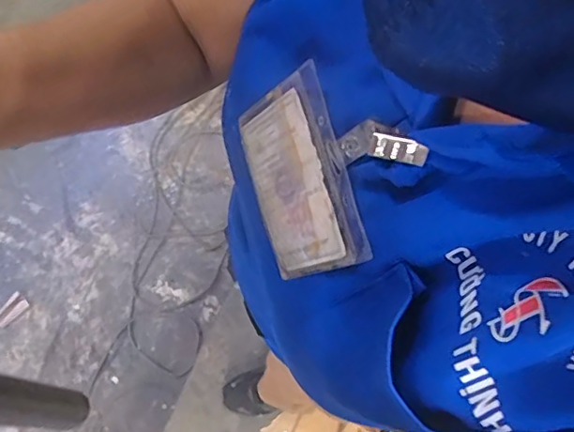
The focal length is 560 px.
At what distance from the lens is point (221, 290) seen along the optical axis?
6.353 feet

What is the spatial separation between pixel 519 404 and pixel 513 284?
4.2 centimetres

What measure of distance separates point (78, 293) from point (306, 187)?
1.84 m

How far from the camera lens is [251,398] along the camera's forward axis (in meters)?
1.30

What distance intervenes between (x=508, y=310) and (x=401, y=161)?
0.242 feet

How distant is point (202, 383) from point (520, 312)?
1.24 metres

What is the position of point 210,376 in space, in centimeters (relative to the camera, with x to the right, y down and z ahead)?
(-18.5, 38.7, 135.1)

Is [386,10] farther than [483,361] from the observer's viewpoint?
No

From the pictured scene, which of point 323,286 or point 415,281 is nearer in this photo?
point 415,281

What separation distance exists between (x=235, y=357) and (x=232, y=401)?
0.12 meters

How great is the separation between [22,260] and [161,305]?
1.789ft

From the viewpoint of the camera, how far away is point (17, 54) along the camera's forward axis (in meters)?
0.26

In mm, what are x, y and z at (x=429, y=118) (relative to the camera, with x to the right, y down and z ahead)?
(57, -39, 223)

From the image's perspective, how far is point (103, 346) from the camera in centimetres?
188.9

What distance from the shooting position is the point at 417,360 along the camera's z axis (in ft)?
0.75

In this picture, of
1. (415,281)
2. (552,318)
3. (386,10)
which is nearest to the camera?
(386,10)

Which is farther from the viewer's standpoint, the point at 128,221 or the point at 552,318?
the point at 128,221

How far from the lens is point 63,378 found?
6.254 ft

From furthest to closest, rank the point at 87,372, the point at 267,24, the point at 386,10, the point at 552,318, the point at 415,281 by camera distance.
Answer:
the point at 87,372 > the point at 267,24 > the point at 415,281 > the point at 552,318 > the point at 386,10

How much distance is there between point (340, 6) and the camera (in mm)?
261

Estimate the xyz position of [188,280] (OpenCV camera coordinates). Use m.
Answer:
(-0.346, 0.225, 1.953)

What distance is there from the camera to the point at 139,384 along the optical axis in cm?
187.3

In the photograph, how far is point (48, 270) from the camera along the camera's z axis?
196.3 centimetres
